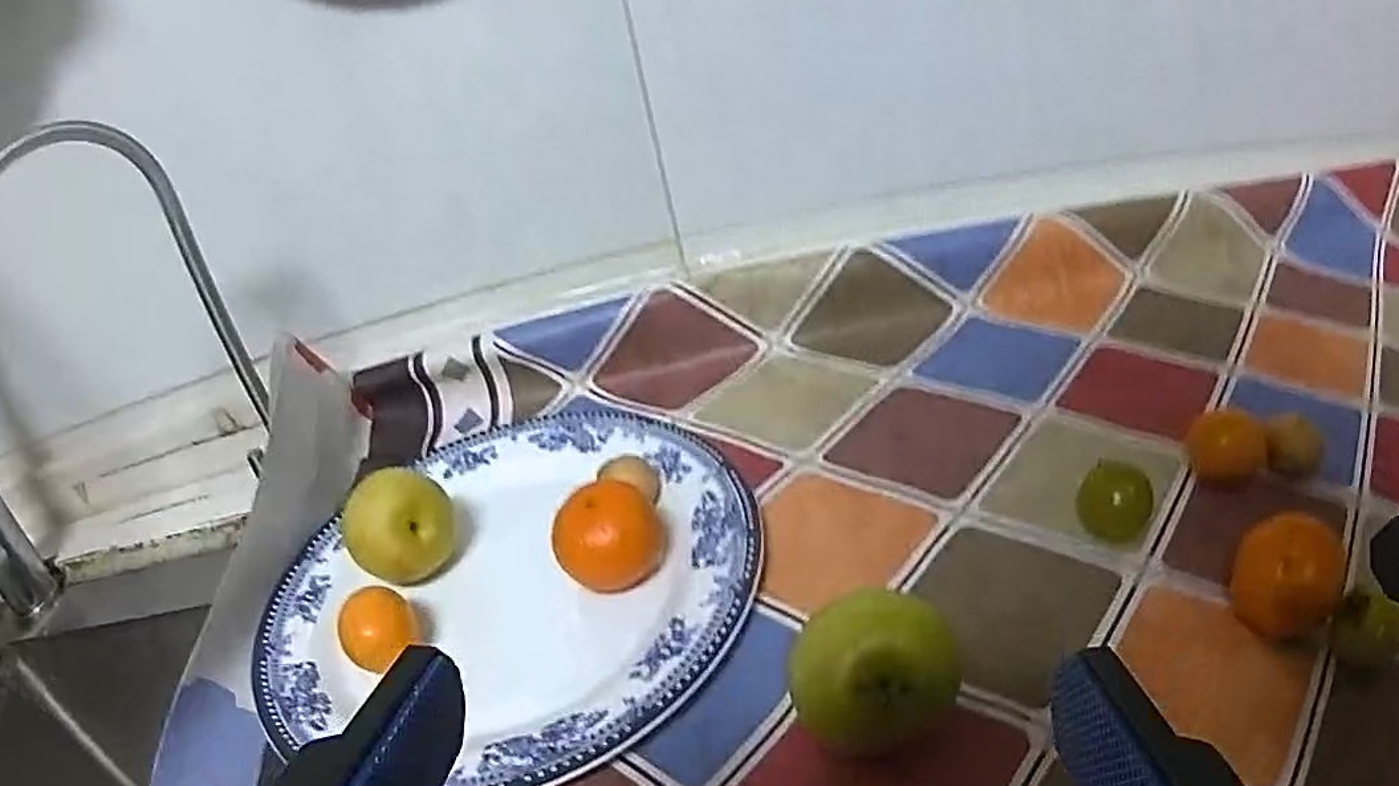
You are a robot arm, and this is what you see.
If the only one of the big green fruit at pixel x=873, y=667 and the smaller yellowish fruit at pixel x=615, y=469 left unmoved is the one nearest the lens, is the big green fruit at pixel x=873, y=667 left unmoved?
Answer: yes
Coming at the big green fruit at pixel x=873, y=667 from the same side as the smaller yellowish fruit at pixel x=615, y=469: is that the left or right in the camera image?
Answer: left
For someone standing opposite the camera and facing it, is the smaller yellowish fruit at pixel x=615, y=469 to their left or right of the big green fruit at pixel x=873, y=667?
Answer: right
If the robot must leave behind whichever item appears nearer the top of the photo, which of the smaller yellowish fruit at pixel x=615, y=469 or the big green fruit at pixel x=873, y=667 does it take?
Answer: the big green fruit
